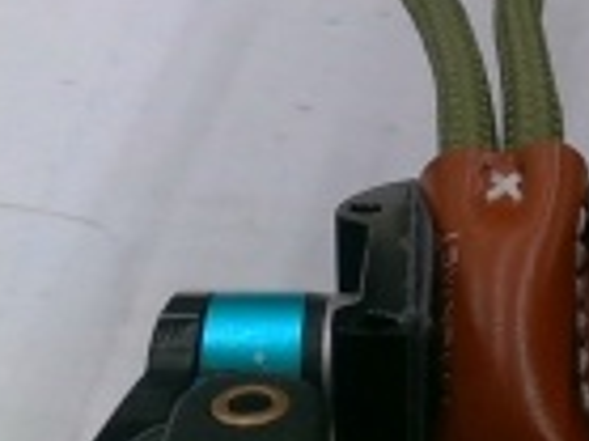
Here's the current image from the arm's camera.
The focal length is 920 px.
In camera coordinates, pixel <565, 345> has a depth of 0.086 metres.
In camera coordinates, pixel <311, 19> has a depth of 0.346 metres.
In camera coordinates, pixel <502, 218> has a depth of 0.094 metres.
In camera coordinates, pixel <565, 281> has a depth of 0.089 metres.
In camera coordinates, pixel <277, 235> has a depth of 0.296 metres.
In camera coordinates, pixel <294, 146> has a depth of 0.315 metres.
